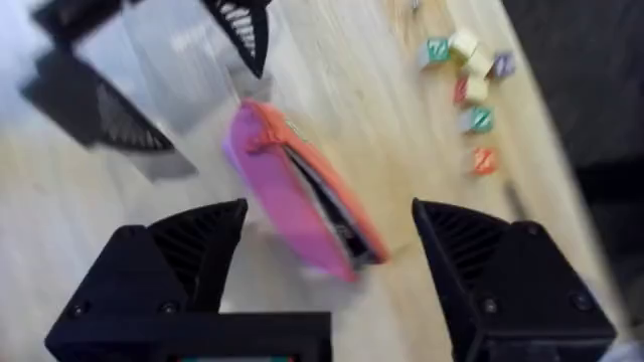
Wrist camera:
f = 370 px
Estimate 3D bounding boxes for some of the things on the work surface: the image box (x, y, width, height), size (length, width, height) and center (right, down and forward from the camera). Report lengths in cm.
- pink zipper pouch: [223, 102, 163, 180], [21.5, 6.4, 9.3], [-3.0, 2.0, 39.5] cm
- yellow wooden block: [454, 75, 35, 30], [3.6, 3.2, 3.3], [19.8, -11.9, 49.3] cm

